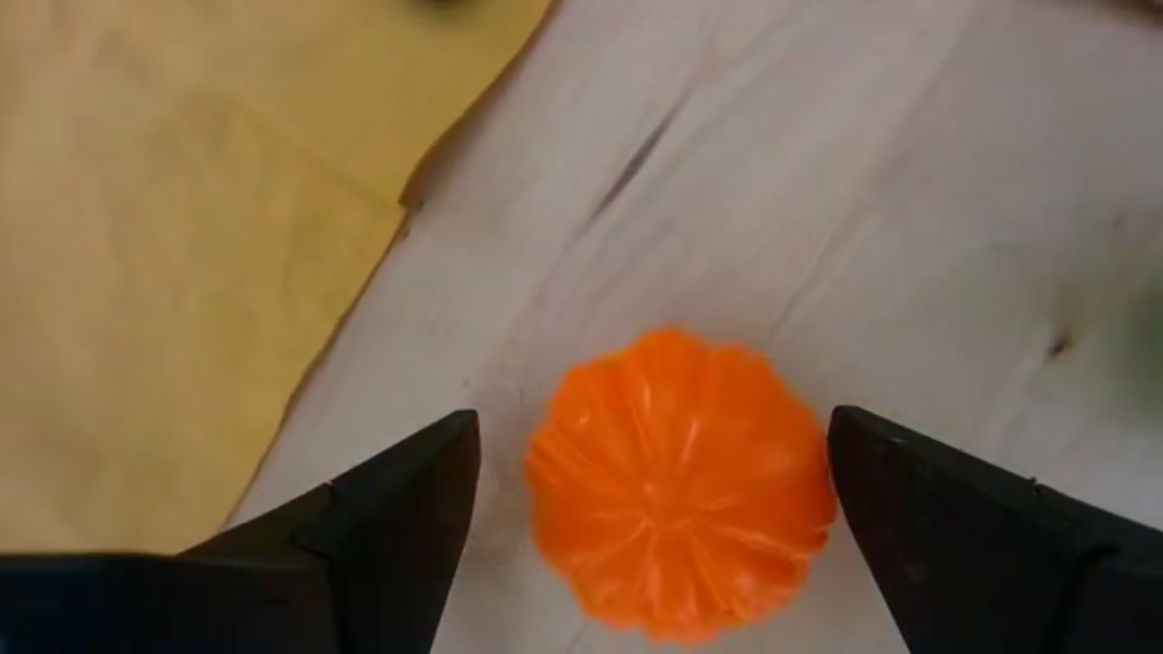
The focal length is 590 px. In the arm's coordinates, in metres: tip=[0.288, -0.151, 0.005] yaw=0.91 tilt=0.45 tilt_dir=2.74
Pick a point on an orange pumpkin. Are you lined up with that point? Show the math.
Orange pumpkin: pixel (676, 484)
Going straight down, the gripper lands at: (641, 435)
Error right in the image ≈ 0.006 m
Error up in the image ≈ -0.006 m
Image right, in the arm's axes = (cos(yaw), sin(yaw)) = (cos(0.91), sin(0.91)) = (0.614, 0.790)
Image up, in the arm's axes = (-sin(yaw), cos(yaw)) = (-0.790, 0.614)
Move = error right * image right + error up * image up = 0.006 * (0.614, 0.790) + (-0.006) * (-0.790, 0.614) = (0.008, 0.001) m
New position = tip + move = (0.288, -0.151) + (0.008, 0.001) = (0.296, -0.150) m
Length of the move = sqrt(0.008^2 + 0.001^2) = 0.008 m
Lined up (within 0.02 m)? 0.008 < 0.02, so yes
